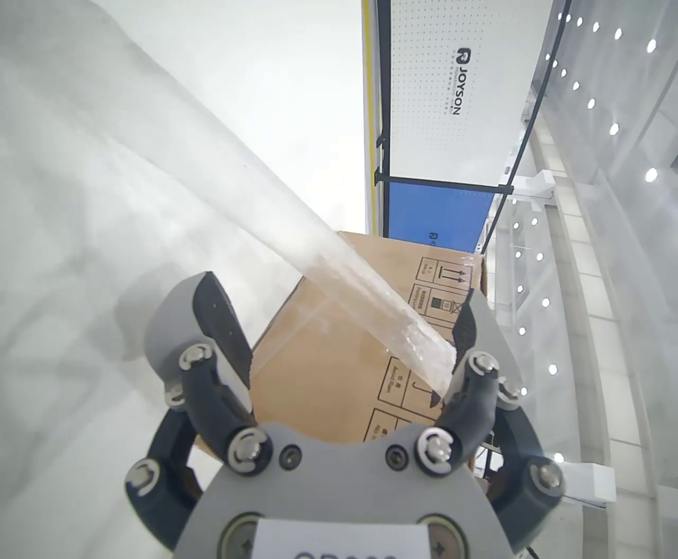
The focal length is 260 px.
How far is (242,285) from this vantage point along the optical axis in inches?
7.15

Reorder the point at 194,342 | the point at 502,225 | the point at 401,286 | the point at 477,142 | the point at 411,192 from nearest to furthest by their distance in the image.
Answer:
the point at 194,342 → the point at 401,286 → the point at 477,142 → the point at 411,192 → the point at 502,225

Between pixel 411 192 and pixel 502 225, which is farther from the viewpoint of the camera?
pixel 502 225

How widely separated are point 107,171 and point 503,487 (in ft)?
0.561

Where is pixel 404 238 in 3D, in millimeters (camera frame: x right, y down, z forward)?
(654, -446, 2705)

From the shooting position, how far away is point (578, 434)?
12.418 ft

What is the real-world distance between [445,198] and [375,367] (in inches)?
93.79

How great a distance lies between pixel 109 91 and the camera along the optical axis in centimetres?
8.3

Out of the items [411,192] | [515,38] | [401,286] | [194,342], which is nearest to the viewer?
[194,342]

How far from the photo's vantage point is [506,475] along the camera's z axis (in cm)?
6.8

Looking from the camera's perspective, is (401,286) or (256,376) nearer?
(256,376)

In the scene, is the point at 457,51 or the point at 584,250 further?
the point at 584,250

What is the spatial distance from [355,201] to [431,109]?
1.957m

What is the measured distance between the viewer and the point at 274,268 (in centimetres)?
21.5

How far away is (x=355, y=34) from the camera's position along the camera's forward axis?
250 mm

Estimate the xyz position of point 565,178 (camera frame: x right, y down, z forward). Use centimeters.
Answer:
(453.5, -207.5, 488.7)

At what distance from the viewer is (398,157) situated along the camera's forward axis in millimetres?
2145

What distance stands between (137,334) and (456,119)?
226.9 cm

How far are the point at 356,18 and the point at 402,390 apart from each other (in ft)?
1.157

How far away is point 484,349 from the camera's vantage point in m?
0.087

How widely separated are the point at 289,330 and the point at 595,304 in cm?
567.7

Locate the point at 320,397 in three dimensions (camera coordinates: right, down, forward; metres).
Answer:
(-0.016, 0.085, 0.182)

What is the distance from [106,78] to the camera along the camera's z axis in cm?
8.1
